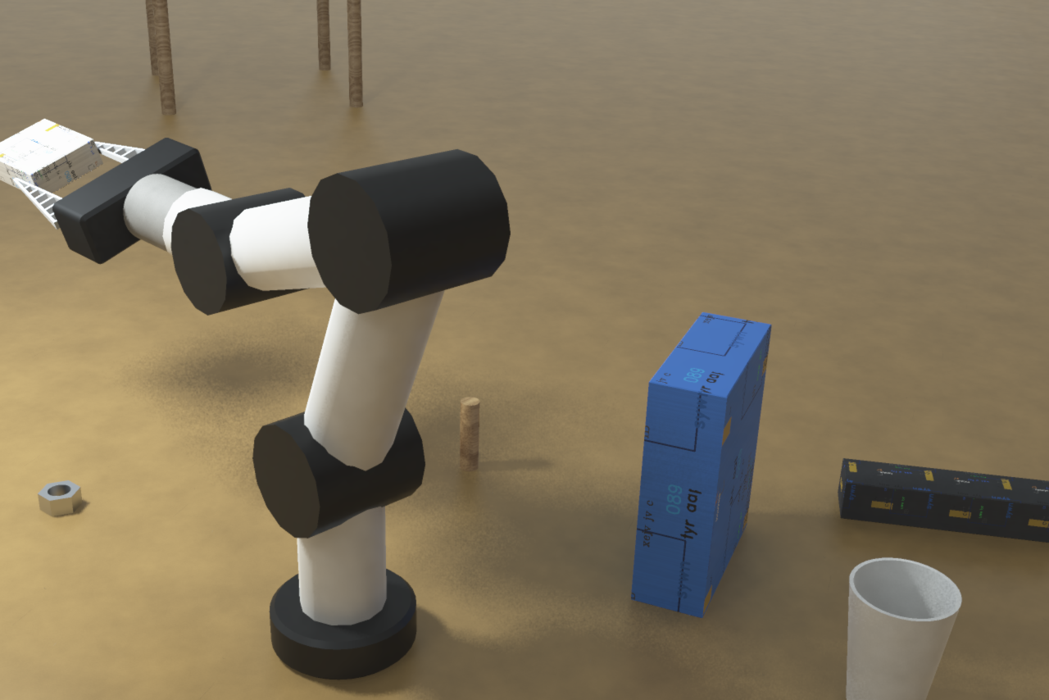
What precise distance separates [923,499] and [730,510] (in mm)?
217

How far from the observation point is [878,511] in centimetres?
116.2

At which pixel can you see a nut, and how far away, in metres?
(60, 498), 1.125 metres

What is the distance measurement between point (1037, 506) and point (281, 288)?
70.4 centimetres

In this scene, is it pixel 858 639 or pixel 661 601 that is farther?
pixel 661 601

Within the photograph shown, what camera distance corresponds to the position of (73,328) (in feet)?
4.969

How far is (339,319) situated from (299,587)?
259 mm

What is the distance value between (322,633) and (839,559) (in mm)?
468

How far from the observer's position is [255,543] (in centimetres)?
109.9

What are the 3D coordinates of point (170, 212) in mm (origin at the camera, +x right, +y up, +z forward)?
(-291, 113, 1024)

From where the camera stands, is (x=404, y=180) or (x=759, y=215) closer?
(x=404, y=180)

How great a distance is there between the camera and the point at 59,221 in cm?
106.8

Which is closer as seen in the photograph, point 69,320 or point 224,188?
point 69,320

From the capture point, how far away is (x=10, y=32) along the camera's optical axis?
3.229m

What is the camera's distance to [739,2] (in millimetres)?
4134

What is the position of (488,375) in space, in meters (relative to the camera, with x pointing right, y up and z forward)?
(-0.042, -0.029, 1.434)

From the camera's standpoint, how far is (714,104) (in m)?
2.744

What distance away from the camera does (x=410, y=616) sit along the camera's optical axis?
95.8 cm
